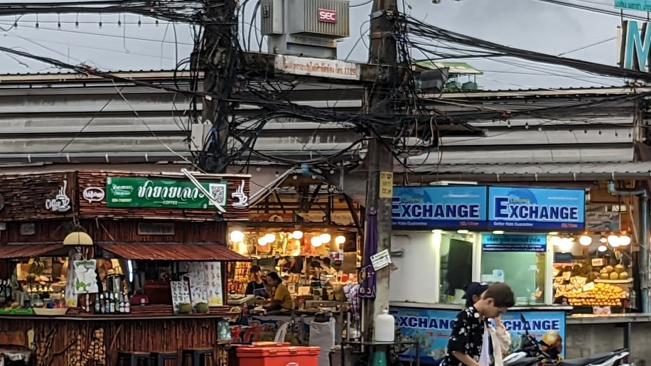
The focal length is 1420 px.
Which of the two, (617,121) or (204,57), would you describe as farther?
(617,121)

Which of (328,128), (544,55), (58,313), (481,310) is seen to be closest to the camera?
(481,310)

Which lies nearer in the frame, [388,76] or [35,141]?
[388,76]

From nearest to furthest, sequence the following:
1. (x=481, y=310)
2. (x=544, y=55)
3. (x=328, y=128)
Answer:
(x=481, y=310) < (x=544, y=55) < (x=328, y=128)

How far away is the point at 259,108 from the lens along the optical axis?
875 inches

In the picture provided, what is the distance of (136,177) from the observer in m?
18.1

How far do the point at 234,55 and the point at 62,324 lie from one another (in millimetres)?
5079

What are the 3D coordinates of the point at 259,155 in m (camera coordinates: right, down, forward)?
(-1.05, -0.44, 22.70)

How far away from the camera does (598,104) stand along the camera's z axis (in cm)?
2885

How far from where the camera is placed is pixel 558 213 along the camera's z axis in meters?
23.5

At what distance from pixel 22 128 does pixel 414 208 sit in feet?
31.4

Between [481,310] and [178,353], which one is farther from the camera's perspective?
[178,353]

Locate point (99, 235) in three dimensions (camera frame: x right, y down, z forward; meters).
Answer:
(-2.87, 0.67, 17.95)

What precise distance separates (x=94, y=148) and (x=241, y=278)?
4098mm

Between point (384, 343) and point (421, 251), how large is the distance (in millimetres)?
2149

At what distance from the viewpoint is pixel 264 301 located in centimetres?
2762

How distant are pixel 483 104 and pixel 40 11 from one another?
13.6m

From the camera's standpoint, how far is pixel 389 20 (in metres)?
22.3

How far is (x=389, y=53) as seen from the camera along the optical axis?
22347mm

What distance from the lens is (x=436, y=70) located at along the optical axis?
2363cm

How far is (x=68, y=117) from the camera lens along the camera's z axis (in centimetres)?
2871

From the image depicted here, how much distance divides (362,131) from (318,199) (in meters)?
6.80

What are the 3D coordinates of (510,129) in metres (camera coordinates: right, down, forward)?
(3.93, -1.13, 30.44)
